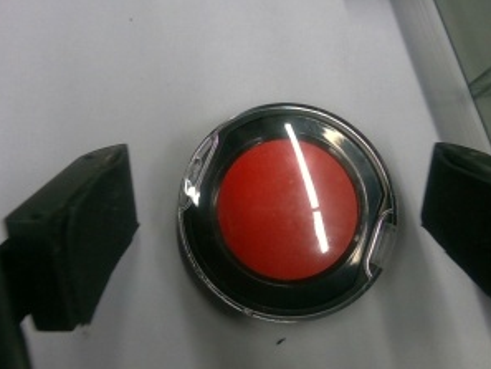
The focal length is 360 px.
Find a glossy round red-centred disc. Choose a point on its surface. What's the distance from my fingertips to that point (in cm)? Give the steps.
Where the fingertips would meet: pixel (280, 191), depth ~ 11.2 cm
Glossy round red-centred disc: pixel (288, 199), depth ~ 10.1 cm
Ahead = object depth - fingertip depth = 10.1 - 11.2 = -1.1 cm
Right of the fingertips ~ 0.1 cm
Down from the fingertips ~ 0.2 cm
Total distance = sqrt(ahead**2 + right**2 + down**2) = sqrt((-1.1)**2 + 0.1**2 + 0.2**2) = 1.1 cm
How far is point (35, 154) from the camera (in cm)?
11.3
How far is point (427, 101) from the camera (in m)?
0.117
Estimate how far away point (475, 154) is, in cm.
8.1
